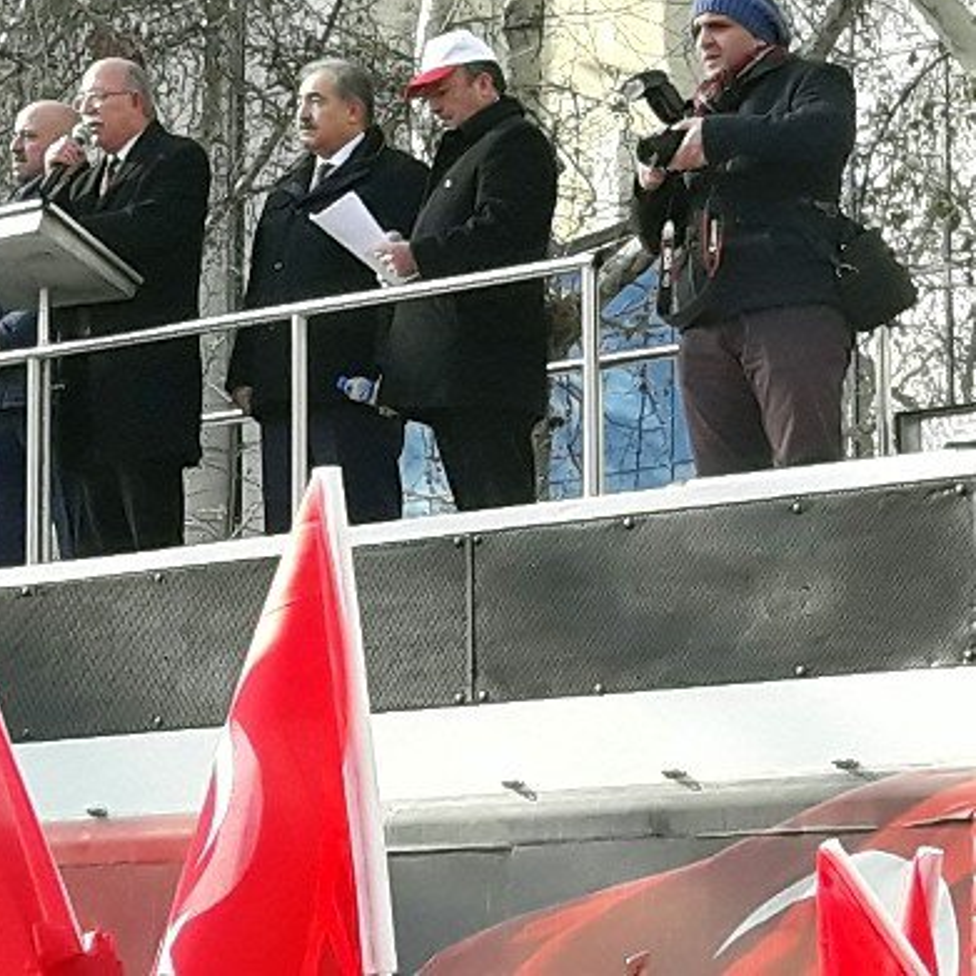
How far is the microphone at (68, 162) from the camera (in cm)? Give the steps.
Edges: (37, 186), (94, 136)
Actual size parallel to the image plane: about 20.6 cm
Size in the image = sqrt((94 - 37)^2 + (186 - 136)^2) = 76 px
Focal length: about 5390 px
Depth = focal length * actual size / size in the image = 5390 * 20.6 / 76 = 1461.0 cm
